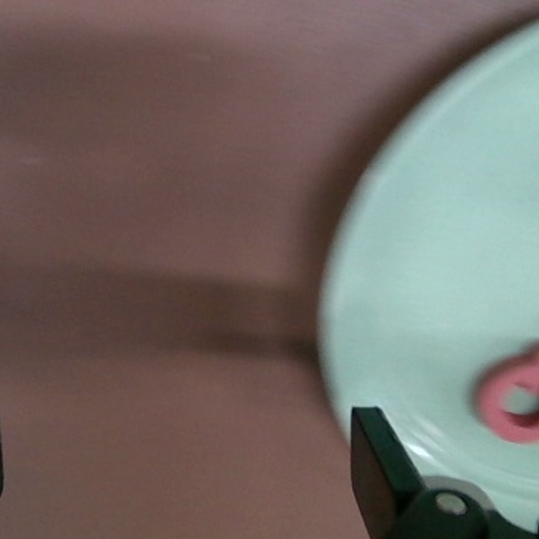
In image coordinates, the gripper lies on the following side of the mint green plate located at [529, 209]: left.
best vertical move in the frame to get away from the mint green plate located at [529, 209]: down
